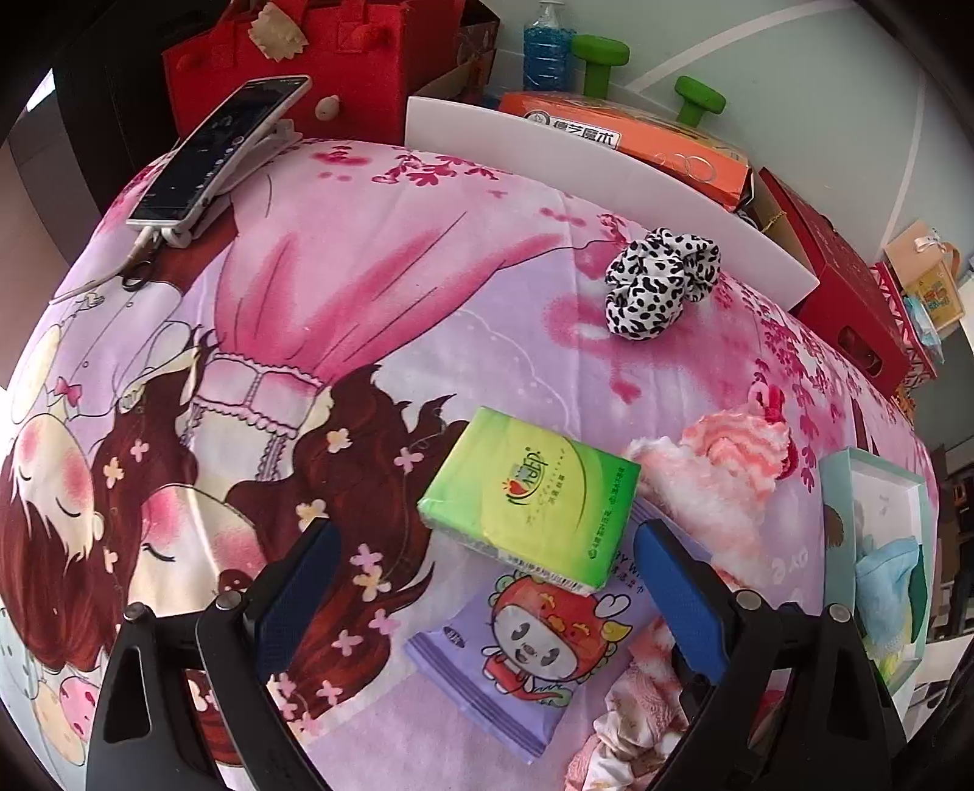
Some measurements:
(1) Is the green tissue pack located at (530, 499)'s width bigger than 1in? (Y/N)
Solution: Y
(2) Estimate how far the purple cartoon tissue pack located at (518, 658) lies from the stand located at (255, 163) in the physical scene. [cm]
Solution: 34.2cm
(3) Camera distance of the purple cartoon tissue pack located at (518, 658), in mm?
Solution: 107mm
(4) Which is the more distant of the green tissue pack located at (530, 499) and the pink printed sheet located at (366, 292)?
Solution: The pink printed sheet
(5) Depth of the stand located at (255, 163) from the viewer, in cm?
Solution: 19.4cm
